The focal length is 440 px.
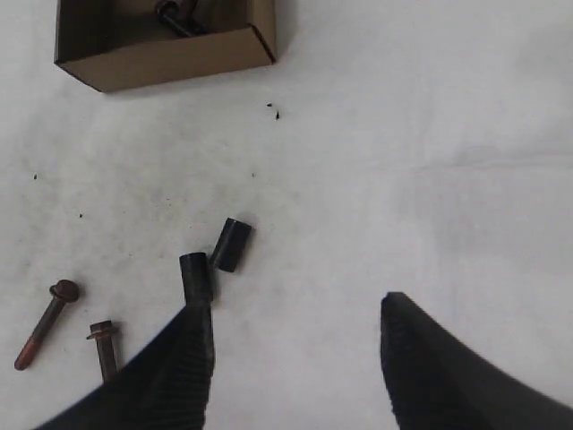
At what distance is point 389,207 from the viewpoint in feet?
0.930

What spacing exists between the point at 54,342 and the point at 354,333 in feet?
0.724

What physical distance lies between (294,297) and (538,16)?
0.788 ft

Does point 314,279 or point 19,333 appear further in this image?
point 19,333

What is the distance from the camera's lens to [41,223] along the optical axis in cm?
34.7

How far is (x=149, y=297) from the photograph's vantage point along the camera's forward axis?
0.314 meters

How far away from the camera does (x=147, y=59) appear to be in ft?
1.029

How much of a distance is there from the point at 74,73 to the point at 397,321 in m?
0.316

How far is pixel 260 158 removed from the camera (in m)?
0.312

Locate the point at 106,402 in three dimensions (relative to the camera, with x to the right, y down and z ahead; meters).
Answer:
(-0.031, 0.035, 0.075)

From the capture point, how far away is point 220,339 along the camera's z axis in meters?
0.296

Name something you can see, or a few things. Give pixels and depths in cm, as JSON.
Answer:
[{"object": "white bench cover", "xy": [429, 161], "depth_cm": 28.3}]

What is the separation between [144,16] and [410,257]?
28.2 centimetres

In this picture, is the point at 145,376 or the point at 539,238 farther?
the point at 539,238

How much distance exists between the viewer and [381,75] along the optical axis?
0.991ft

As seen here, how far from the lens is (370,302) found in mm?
276

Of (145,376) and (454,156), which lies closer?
(145,376)

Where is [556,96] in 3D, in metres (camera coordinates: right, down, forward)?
(0.164, -0.061, 0.271)
